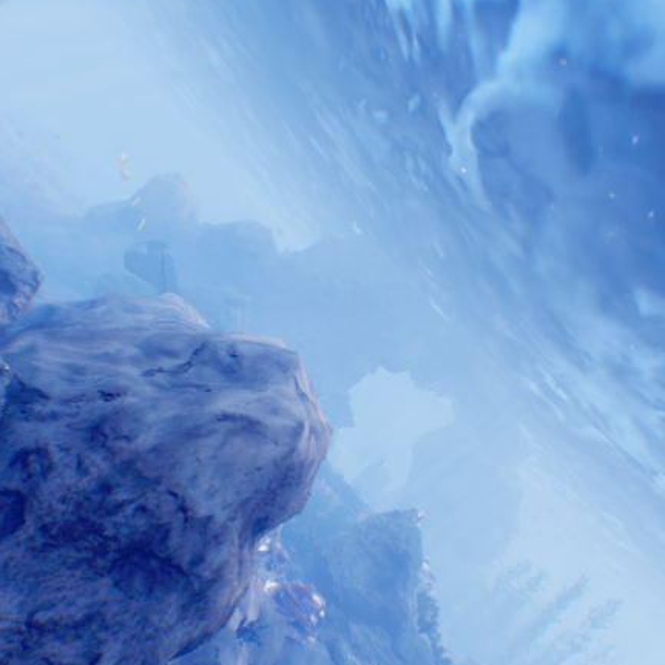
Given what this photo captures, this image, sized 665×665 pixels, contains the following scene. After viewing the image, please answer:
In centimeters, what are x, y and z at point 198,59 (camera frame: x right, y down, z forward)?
(-833, -1681, 3290)

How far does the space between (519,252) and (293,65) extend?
11.5m

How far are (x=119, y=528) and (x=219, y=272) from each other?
25108 mm

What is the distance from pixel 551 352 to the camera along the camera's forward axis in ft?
64.5

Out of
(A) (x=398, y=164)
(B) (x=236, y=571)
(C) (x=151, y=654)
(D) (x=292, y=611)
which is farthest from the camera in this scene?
(A) (x=398, y=164)

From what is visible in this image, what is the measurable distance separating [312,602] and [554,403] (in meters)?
18.4

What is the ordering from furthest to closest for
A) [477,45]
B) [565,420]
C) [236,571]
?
[565,420]
[477,45]
[236,571]

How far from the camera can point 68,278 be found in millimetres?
25220

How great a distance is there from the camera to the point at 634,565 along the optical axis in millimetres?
38332

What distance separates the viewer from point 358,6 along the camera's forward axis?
13.5 meters

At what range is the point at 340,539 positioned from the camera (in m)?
15.2

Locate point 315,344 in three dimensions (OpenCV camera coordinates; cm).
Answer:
(-101, 90, 3044)

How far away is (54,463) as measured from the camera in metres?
4.69

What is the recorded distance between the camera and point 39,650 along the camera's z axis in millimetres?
4264

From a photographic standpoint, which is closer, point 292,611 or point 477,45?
point 292,611

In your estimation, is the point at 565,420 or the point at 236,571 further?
the point at 565,420

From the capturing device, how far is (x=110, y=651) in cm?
437

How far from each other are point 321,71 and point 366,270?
42.1 ft

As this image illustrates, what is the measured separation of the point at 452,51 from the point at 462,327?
1826cm

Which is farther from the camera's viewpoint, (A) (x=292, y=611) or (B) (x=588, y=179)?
(B) (x=588, y=179)

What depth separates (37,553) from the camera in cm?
446

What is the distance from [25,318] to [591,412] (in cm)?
2083

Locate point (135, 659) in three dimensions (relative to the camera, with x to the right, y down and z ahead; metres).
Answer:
(-1.90, 3.15, 4.50)
